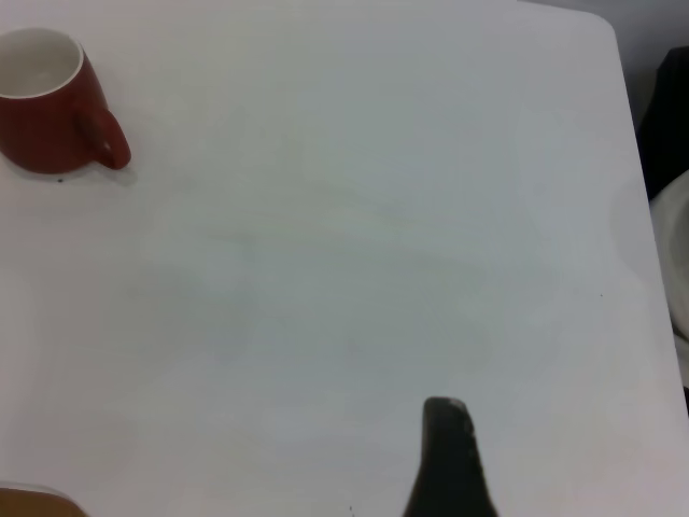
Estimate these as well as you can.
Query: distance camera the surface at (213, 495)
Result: 43.8 cm
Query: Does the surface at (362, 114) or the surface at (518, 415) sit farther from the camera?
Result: the surface at (362, 114)
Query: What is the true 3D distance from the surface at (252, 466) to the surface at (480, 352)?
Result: 19.3 cm
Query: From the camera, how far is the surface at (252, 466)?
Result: 45.0 cm
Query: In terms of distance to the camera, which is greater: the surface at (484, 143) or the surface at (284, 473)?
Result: the surface at (484, 143)
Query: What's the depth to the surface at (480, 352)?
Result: 51.0 cm
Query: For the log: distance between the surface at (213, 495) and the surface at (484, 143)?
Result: 39.5 cm
